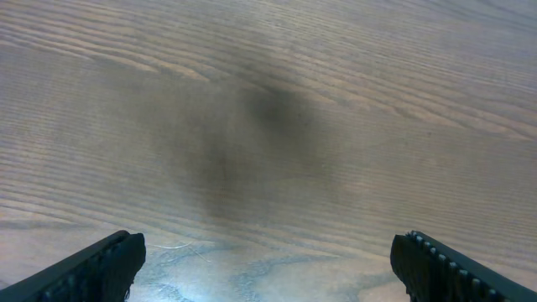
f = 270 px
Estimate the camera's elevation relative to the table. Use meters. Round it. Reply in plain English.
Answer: The camera is 0.30m above the table.
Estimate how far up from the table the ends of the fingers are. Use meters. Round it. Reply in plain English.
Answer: To bring its tips level with the table, the hand must descend 0.20m.
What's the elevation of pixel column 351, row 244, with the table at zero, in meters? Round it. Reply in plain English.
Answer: Relative to the table, the height of pixel column 351, row 244 is 0.00m.
